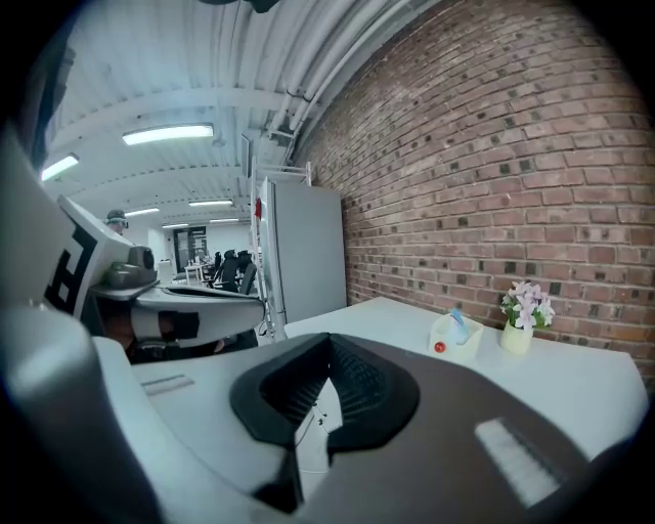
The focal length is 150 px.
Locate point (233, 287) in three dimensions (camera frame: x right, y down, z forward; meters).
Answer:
(-1.555, 0.458, 2.229)

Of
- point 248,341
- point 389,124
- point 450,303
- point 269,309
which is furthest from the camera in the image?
point 269,309

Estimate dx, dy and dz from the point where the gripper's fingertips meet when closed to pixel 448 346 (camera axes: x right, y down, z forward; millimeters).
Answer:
(305, 169, 197)

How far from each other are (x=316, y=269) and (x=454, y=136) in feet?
3.33

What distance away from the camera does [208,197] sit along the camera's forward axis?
3493mm

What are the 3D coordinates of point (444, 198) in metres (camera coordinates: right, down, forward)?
(0.477, -0.254, 0.539)

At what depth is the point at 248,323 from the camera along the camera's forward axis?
11.3 cm

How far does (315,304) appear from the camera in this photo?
1.02 m

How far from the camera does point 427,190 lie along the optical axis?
1.970 ft

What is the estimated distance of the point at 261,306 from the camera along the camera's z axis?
0.13m

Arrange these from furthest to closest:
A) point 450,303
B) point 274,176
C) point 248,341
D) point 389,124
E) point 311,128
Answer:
point 311,128 → point 274,176 → point 248,341 → point 389,124 → point 450,303

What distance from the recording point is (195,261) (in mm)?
3568

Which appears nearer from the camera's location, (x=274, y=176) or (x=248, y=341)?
(x=248, y=341)

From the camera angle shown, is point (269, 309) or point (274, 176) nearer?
point (269, 309)

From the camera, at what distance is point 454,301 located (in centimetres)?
54.1

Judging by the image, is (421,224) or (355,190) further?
(355,190)

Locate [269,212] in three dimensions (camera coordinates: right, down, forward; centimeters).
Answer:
(-35.2, -26.7, 83.9)

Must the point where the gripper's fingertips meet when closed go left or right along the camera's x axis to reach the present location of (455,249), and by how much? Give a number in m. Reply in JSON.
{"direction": "right", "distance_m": 0.516}

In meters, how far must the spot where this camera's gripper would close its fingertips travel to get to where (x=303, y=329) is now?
0.55

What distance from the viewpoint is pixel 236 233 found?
3.90 meters

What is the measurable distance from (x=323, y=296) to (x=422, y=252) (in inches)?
26.77

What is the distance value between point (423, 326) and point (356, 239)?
715mm

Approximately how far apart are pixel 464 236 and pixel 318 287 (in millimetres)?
853

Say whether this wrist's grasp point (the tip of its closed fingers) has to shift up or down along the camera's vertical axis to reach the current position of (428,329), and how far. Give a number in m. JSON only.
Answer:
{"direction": "down", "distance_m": 0.212}

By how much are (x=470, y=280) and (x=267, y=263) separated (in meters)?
1.05

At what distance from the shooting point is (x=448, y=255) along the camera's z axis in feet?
1.83

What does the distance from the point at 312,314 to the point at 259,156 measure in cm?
233.6
